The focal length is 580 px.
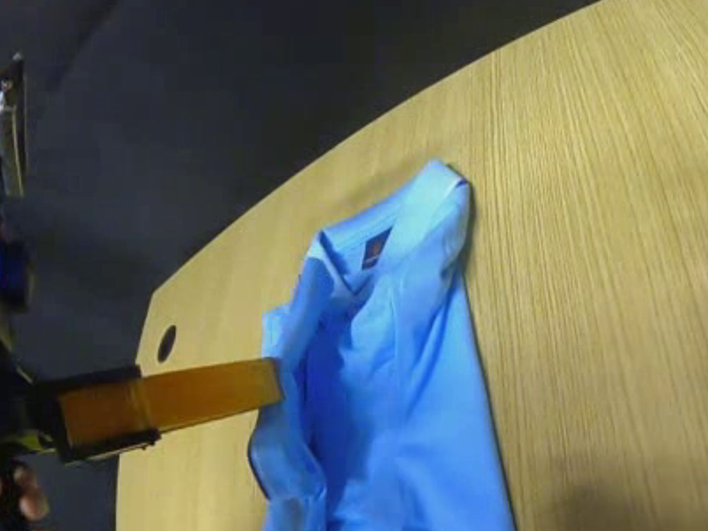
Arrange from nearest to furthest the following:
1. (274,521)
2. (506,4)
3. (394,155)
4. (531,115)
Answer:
(274,521), (531,115), (506,4), (394,155)

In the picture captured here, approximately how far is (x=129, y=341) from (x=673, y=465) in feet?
2.85

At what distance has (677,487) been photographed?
0.595 feet

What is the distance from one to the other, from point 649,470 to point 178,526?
1.662 feet

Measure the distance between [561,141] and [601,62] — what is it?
3.59 inches

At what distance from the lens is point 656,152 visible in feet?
0.93

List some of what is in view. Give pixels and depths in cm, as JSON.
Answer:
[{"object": "shirt", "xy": [397, 442], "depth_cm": 31.0}]

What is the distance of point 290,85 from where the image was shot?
54.9 cm

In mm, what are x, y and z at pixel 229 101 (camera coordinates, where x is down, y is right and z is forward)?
(-187, -144, 561)

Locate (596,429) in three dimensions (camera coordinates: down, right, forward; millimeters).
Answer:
(84, 105, 225)

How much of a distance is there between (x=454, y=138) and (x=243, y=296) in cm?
30.0

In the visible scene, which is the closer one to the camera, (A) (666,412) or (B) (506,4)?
(A) (666,412)

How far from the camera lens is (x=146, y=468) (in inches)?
25.88

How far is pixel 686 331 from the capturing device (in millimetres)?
213

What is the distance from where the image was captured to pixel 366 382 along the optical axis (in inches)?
13.25

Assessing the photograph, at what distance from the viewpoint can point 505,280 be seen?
0.32 m

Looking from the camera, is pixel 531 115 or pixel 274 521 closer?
pixel 274 521

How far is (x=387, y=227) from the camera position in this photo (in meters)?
0.44
